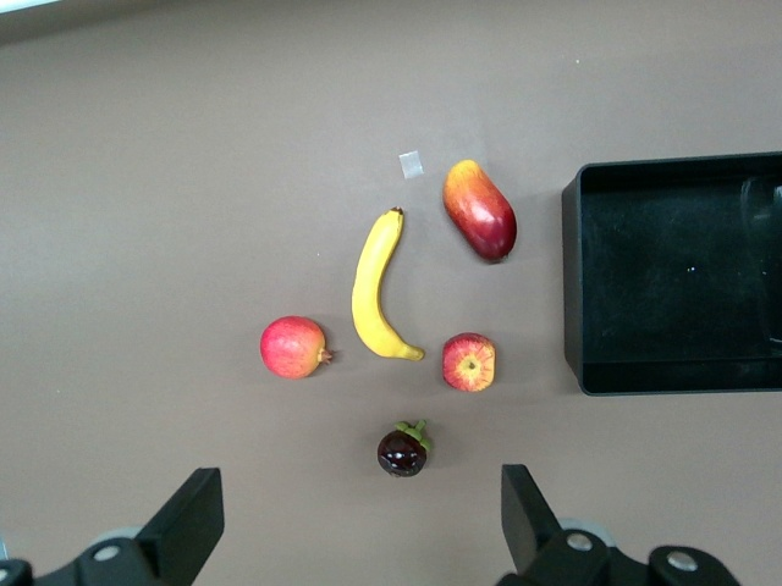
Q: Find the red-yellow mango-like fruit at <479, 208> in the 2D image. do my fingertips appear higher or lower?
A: The fingertips are lower in the 2D image.
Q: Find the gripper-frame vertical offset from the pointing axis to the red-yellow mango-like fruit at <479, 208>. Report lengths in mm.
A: Move 130 mm up.
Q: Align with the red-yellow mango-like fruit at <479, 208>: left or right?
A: For the red-yellow mango-like fruit at <479, 208>, it's right.
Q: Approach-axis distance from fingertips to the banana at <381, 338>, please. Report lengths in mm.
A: 412 mm or so.
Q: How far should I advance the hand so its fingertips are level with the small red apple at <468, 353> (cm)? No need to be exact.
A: That'd be 37 cm.
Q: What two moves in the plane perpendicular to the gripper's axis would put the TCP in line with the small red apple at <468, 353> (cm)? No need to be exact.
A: It's 9 cm right and 3 cm down in the gripper's frame.
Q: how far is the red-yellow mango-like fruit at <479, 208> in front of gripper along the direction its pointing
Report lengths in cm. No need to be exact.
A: Something like 38 cm.
